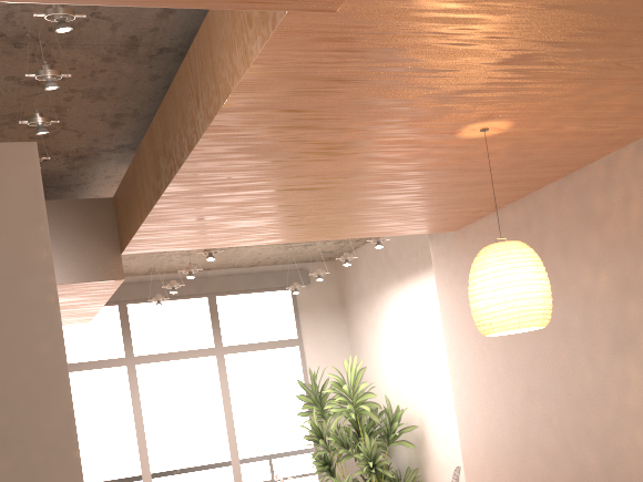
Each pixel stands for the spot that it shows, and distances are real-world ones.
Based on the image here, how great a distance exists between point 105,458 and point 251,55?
797 cm

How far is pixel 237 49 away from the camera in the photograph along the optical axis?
3.89 metres

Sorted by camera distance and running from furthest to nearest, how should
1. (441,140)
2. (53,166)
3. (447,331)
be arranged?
(447,331) > (53,166) > (441,140)

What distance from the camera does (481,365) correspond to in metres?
7.49

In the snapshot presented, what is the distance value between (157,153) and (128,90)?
1.38 ft

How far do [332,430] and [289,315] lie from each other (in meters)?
1.64

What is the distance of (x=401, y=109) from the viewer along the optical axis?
14.8ft

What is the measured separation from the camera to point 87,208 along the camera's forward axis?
22.6 feet

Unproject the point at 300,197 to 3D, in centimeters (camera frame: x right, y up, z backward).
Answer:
(-12, 25, -594)

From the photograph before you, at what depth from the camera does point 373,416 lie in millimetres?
10089

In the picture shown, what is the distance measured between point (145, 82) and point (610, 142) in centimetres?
260

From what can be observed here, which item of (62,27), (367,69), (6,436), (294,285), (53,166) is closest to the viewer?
(6,436)

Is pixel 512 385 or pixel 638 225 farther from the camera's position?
pixel 512 385

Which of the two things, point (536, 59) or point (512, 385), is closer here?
point (536, 59)

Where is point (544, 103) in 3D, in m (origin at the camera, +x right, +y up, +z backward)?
(1.06, 0.65, -4.69)

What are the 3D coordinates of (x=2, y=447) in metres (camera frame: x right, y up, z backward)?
(-0.78, -0.51, -2.43)

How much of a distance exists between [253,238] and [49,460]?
179 inches

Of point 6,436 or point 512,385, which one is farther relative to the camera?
point 512,385

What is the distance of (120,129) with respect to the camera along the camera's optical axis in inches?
245

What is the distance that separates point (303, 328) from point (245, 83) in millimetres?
8121

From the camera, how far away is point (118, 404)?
11.0 m

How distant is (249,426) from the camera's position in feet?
37.4

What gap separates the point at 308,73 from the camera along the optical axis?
12.8 ft
